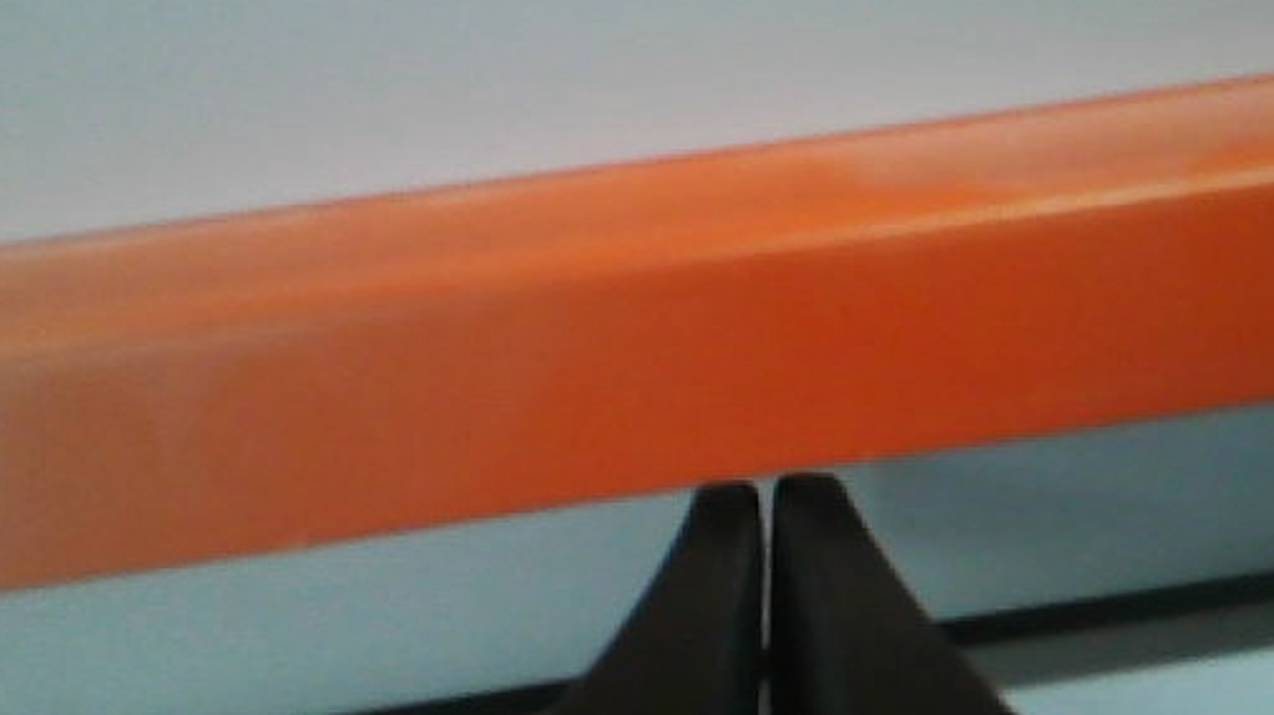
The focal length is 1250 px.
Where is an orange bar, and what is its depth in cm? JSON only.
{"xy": [284, 380], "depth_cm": 10.2}
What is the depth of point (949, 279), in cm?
10.5
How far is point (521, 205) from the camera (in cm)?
11.2
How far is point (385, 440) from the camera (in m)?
0.103
